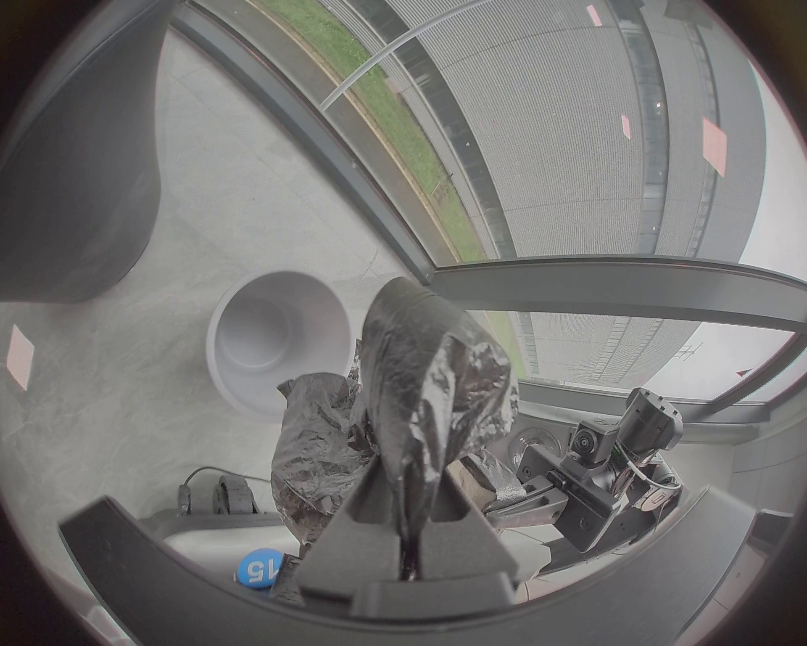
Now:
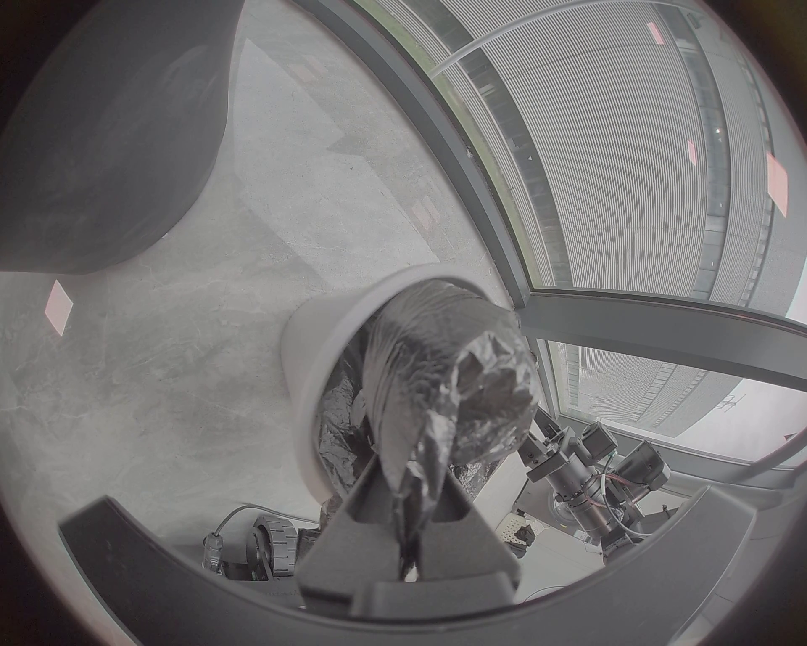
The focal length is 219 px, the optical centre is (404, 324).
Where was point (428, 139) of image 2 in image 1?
[317, 160]
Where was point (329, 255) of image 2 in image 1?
[243, 266]
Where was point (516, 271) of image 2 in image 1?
[414, 255]
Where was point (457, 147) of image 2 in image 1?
[342, 162]
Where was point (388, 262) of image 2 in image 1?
[290, 264]
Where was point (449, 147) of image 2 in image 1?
[334, 164]
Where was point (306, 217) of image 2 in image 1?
[223, 242]
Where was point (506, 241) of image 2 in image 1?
[399, 231]
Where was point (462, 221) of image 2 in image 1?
[355, 221]
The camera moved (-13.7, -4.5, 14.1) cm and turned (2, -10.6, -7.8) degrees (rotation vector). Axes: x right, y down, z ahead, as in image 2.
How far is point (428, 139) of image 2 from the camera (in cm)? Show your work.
Same point in image 1: (317, 160)
Lens distortion: too large to triangulate
Estimated depth ~ 40.4 cm
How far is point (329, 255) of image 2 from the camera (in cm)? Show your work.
Same point in image 1: (243, 266)
Lens distortion: too large to triangulate
Estimated depth ~ 32.9 cm
